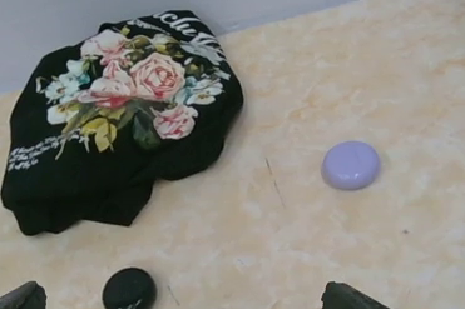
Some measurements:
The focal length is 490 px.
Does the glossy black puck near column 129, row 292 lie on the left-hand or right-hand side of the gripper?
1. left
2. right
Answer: 1
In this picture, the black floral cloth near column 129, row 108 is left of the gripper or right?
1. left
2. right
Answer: 1
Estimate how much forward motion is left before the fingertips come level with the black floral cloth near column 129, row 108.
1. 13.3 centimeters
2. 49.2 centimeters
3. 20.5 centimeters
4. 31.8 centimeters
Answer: 4
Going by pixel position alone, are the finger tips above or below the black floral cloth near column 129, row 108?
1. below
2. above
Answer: 1
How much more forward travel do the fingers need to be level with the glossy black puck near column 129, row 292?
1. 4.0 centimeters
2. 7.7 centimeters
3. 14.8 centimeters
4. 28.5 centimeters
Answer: 3
